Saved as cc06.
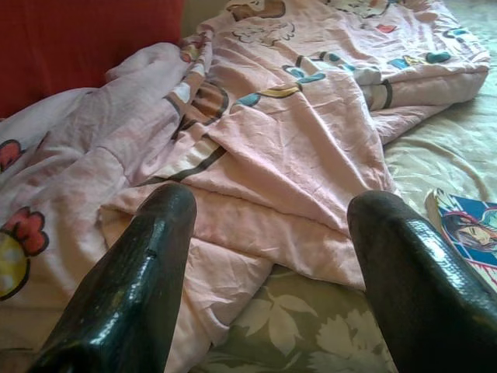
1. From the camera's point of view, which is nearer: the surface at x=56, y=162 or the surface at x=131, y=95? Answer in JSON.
{"answer": "surface at x=56, y=162"}
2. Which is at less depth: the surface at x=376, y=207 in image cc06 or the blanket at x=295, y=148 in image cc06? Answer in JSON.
{"answer": "surface at x=376, y=207 in image cc06"}
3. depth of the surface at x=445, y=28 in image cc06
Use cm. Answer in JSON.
{"answer_cm": 78.1}
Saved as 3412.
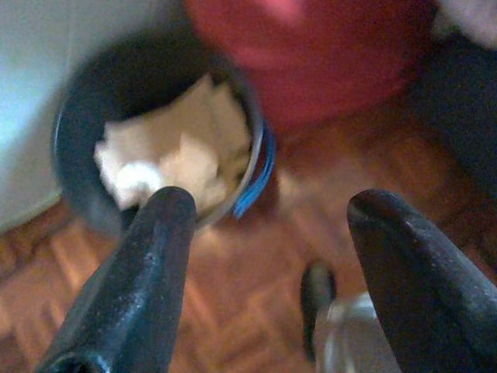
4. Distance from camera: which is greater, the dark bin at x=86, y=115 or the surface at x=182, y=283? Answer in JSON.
{"answer": "dark bin at x=86, y=115"}
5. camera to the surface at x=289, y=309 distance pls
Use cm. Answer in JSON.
{"answer_cm": 62.4}
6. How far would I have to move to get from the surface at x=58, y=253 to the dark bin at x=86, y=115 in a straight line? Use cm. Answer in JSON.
{"answer_cm": 35.6}
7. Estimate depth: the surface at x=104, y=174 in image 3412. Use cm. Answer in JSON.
{"answer_cm": 50.3}
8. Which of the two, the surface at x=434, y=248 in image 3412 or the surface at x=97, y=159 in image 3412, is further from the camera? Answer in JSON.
{"answer": "surface at x=97, y=159 in image 3412"}
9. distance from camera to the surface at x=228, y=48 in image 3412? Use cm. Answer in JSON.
{"answer_cm": 38.0}
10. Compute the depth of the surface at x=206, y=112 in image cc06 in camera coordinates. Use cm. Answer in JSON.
{"answer_cm": 48.4}
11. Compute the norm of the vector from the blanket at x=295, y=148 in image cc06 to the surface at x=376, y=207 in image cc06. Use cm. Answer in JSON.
{"answer_cm": 29.2}
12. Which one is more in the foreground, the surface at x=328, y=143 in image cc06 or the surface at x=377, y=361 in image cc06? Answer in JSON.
{"answer": "surface at x=377, y=361 in image cc06"}
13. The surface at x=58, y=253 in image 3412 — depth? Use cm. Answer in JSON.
{"answer_cm": 67.6}
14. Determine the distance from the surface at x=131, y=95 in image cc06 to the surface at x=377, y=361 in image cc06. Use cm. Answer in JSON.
{"answer_cm": 42.4}
